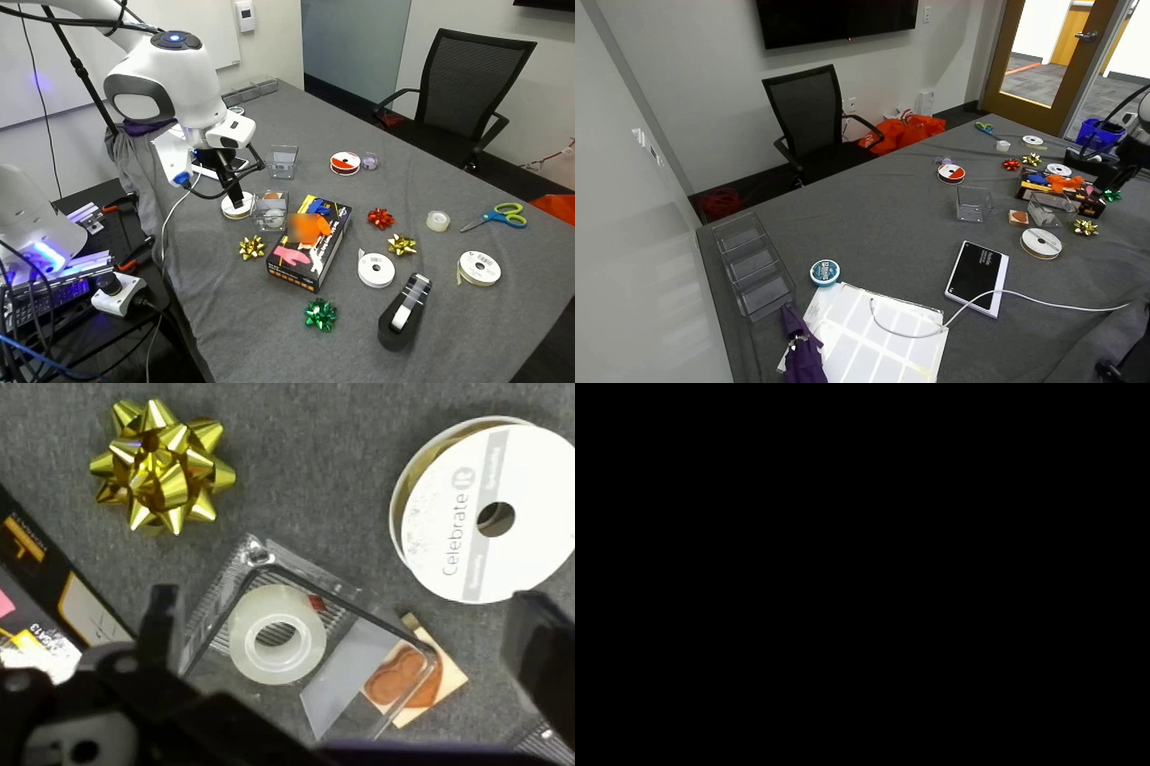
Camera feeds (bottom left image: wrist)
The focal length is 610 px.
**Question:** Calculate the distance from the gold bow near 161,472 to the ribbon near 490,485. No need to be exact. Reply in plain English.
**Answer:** The distance separating the gold bow near 161,472 and the ribbon near 490,485 is roughly 16 cm.

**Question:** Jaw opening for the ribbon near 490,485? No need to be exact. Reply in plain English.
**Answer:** The true width of the ribbon near 490,485 is 10 cm.

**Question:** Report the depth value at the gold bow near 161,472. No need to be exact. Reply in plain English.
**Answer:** The gold bow near 161,472 has a depth from the camera of 28 cm.

